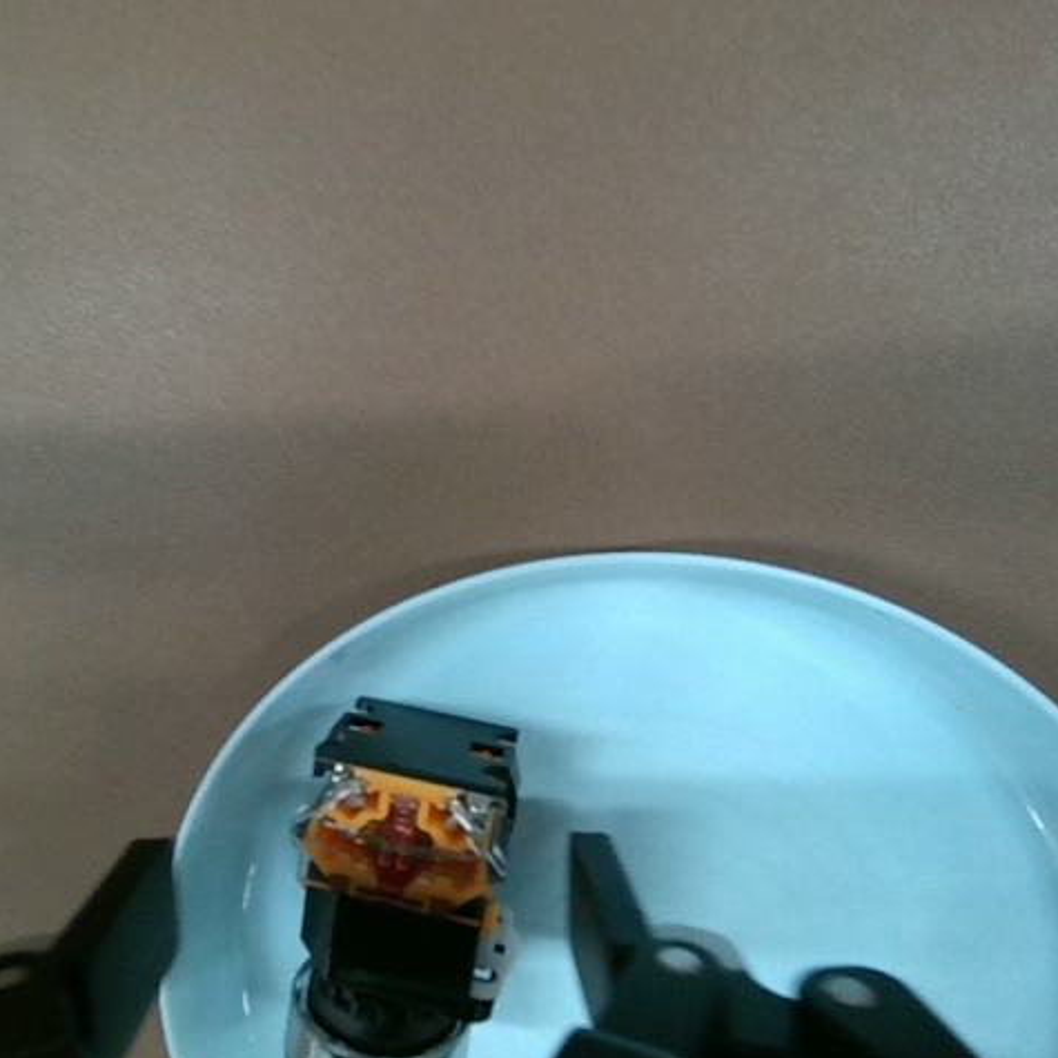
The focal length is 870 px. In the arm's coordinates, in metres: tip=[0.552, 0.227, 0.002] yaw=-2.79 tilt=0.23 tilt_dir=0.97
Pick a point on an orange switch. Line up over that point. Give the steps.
Orange switch: at (404, 867)
Spot straight below the gripper: (373, 870)
Error right in the picture ≈ 0.010 m
Error up in the picture ≈ 0.013 m
Picture right, in the arm's axes = (cos(yaw), sin(yaw)) = (cos(-2.79), sin(-2.79)) = (-0.939, -0.344)
Picture up, in the arm's axes = (-sin(yaw), cos(yaw)) = (0.344, -0.939)
Move = error right * picture right + error up * picture up = 0.010 * (-0.939, -0.344) + 0.013 * (0.344, -0.939) = (-0.005, -0.016) m
New position = tip + move = (0.552, 0.227) + (-0.005, -0.016) = (0.547, 0.211) m
Length of the move = sqrt((-0.005)^2 + (-0.016)^2) = 0.017 m
Lined up before the move (within 0.02 m)? 0.017 < 0.02, so yes
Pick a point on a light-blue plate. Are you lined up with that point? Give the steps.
Light-blue plate: at (820, 736)
Spot straight below the gripper: (373, 870)
Error right in the picture ≈ 0.081 m
Error up in the picture ≈ 0.028 m
Picture right, in the arm's axes = (cos(yaw), sin(yaw)) = (cos(-2.79), sin(-2.79)) = (-0.939, -0.344)
Picture up, in the arm's axes = (-sin(yaw), cos(yaw)) = (0.344, -0.939)
Move = error right * picture right + error up * picture up = 0.081 * (-0.939, -0.344) + 0.028 * (0.344, -0.939) = (-0.066, -0.054) m
New position = tip + move = (0.552, 0.227) + (-0.066, -0.054) = (0.486, 0.173) m
Length of the move = sqrt((-0.066)^2 + (-0.054)^2) = 0.085 m
Lined up (within 0.02 m)? 0.085 >= 0.02, so no
